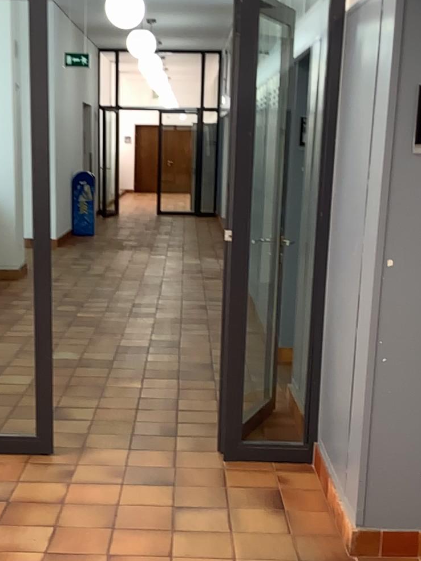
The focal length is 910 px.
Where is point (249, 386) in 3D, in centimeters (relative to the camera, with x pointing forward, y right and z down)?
(483, 21, 56)

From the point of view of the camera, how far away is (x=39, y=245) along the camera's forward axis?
14.2ft

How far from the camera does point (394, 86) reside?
349 cm

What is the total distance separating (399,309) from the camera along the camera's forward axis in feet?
11.5

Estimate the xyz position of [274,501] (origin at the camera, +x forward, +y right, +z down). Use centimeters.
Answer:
(409, 29, 100)

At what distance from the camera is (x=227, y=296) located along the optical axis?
461 cm

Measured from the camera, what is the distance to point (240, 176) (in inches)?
180

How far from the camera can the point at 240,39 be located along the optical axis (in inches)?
172

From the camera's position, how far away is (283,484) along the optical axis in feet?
14.1

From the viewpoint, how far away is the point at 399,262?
3.50 metres

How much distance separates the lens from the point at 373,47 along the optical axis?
11.7ft

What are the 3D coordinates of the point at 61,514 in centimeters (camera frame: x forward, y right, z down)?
(384, -65, 101)
